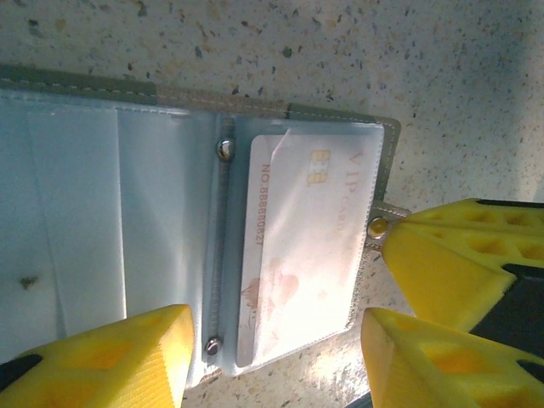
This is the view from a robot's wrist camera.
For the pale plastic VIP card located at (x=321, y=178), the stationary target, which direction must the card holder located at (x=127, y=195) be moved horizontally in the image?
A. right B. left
A

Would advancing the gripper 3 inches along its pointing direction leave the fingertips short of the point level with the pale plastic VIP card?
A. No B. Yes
A

